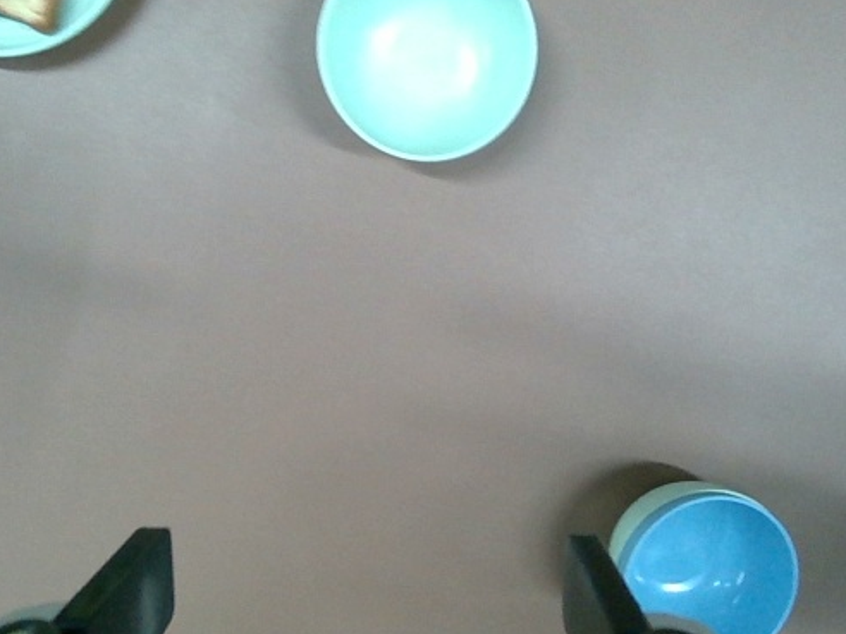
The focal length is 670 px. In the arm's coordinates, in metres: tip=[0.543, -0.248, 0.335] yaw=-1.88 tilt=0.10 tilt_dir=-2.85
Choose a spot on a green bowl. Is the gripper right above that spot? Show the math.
Green bowl: pixel (427, 26)
Spot straight below the gripper: (371, 325)
Error right in the image ~ 0.043 m
Error up in the image ~ 0.206 m
Image right, in the arm's axes = (cos(yaw), sin(yaw)) = (cos(-1.88), sin(-1.88)) = (-0.304, -0.953)
Image up, in the arm's axes = (-sin(yaw), cos(yaw)) = (0.953, -0.304)
Move = error right * image right + error up * image up = 0.043 * (-0.304, -0.953) + 0.206 * (0.953, -0.304) = (0.183, -0.104) m
New position = tip + move = (0.543, -0.248) + (0.183, -0.104) = (0.726, -0.352) m
Distance to move = sqrt(0.183**2 + (-0.104)**2) = 0.210 m
Lined up (within 0.02 m)? 0.210 >= 0.02, so no
